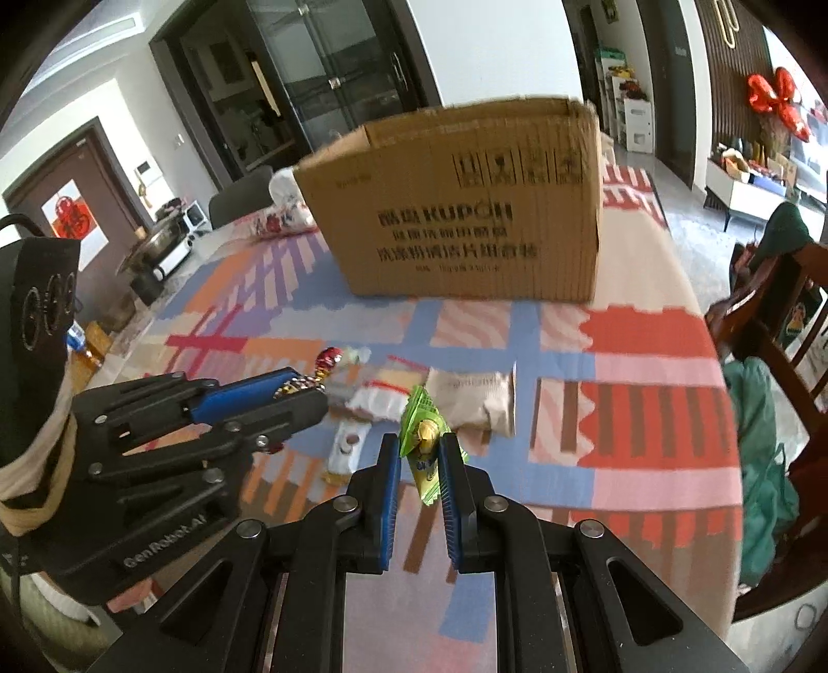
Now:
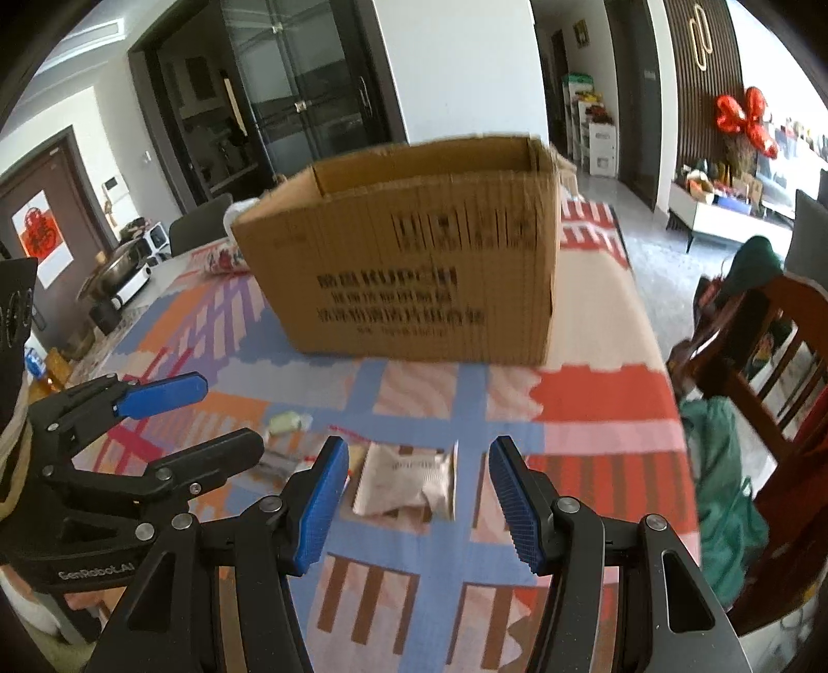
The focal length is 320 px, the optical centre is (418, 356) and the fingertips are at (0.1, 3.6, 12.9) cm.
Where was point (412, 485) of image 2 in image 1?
[473, 401]
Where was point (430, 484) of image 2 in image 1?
[491, 399]
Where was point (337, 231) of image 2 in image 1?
[400, 168]
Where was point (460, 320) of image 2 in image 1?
[514, 254]
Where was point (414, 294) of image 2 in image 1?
[472, 229]
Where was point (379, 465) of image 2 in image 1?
[439, 387]
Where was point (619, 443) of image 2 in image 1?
[665, 376]
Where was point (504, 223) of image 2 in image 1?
[553, 162]
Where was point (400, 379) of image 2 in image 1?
[456, 316]
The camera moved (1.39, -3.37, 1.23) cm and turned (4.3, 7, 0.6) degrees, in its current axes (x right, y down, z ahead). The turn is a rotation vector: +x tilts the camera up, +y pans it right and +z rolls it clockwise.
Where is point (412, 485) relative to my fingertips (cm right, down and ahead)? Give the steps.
In image 1: (473, 401)
Lens distortion: too large to triangulate
Depth ≈ 17.0 cm
Right of the camera ≈ -0.4 cm
Down from the camera ≈ 7.3 cm
From the fingertips = (right, down, depth) − fingertips = (-0.4, 7.3, 17.0) − (0.1, 3.6, 12.9) = (-0.5, 3.7, 4.1) cm
If I closed now, would that point be between the fingertips? no
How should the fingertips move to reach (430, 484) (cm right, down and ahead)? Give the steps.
In image 1: (491, 399)
Lens distortion: too large to triangulate
Depth ≈ 16.8 cm
Right of the camera ≈ 0.7 cm
Down from the camera ≈ 7.1 cm
From the fingertips = (right, down, depth) − fingertips = (0.7, 7.1, 16.8) − (0.1, 3.6, 12.9) = (0.6, 3.5, 3.9) cm
If I closed now, would that point be between the fingertips? no
